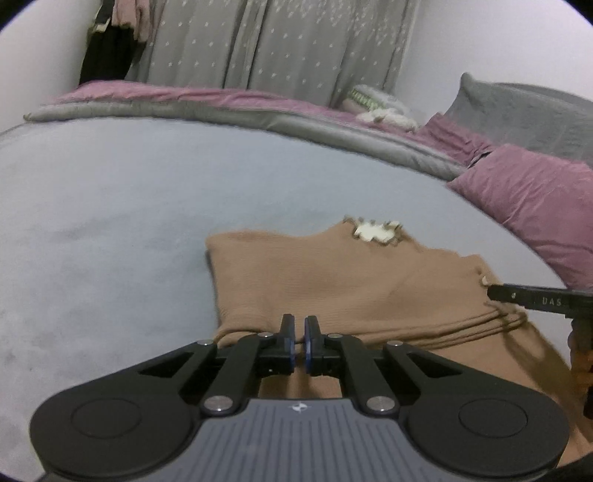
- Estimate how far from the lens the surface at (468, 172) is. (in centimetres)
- About 82.9 centimeters
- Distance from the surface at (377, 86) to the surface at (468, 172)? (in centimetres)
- About 171.8 centimeters
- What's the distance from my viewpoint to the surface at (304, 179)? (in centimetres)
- About 49.7 centimeters
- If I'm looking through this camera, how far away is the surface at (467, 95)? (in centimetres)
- About 117.4 centimeters
